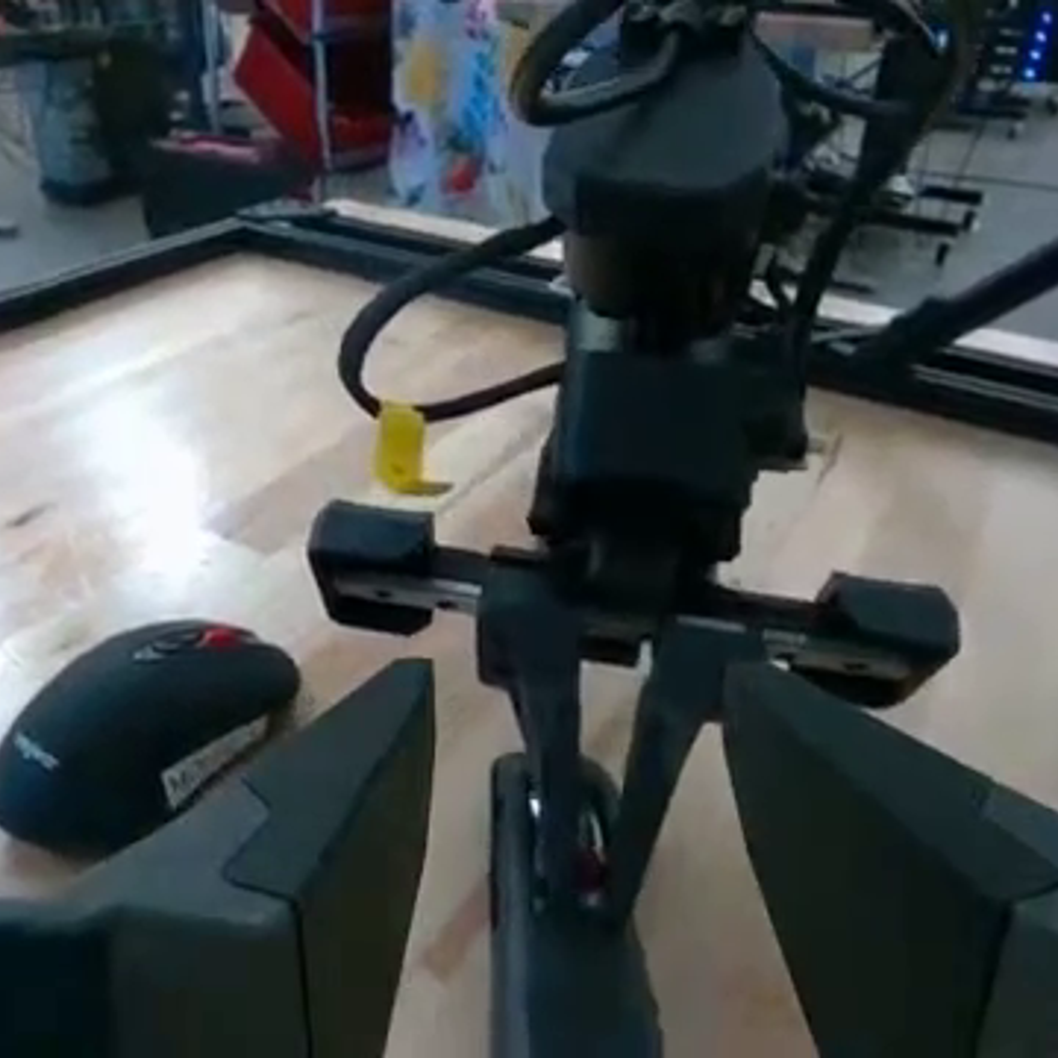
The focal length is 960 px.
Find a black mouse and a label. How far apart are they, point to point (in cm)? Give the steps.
Black mouse: at (166, 703), depth ≈ 29.3 cm
Label: at (204, 765), depth ≈ 29.8 cm
Gap in the image plane ≈ 2.3 cm
Depth gap = 29.8 − 29.3 = 0.5 cm
Straight-line distance = √(gap in the image plane² + depth gap²) = √(2.3² + 0.5²) = 2.4 cm
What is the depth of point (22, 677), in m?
0.346
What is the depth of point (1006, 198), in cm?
325.8
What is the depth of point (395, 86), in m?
2.715
